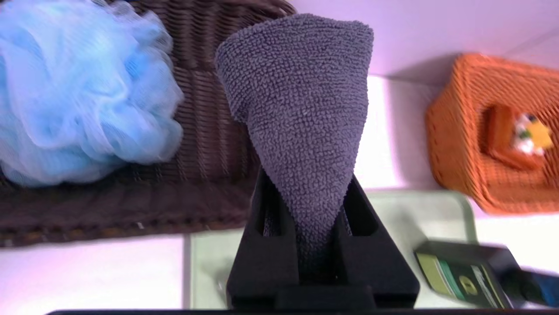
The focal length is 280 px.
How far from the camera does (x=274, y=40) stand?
0.092 m

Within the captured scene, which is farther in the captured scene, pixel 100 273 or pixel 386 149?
pixel 386 149

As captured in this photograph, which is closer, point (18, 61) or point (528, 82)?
point (18, 61)

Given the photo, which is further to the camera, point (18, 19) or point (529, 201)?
point (529, 201)

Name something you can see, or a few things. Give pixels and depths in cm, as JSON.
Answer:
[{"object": "dark grey rolled towel", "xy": [301, 109], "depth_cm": 9.0}, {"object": "light-blue bath puff", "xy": [78, 100], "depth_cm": 16.6}]

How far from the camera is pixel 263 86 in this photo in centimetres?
9.3

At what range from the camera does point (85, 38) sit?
0.171 m

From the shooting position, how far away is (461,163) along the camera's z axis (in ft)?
1.086

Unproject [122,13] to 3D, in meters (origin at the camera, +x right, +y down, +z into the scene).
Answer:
(-0.114, -0.106, 0.202)

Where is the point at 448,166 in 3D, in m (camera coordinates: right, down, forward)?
(0.218, 0.009, 0.361)

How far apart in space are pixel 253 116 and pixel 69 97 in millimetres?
135

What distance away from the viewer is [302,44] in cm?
9.1

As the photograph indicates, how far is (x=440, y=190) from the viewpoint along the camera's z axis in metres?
0.394

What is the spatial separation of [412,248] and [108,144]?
1.182 feet

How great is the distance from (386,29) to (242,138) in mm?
195

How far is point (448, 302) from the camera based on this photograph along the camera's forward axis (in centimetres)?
36.7

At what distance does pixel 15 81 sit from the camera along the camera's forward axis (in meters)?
0.158

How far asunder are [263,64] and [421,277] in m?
0.376
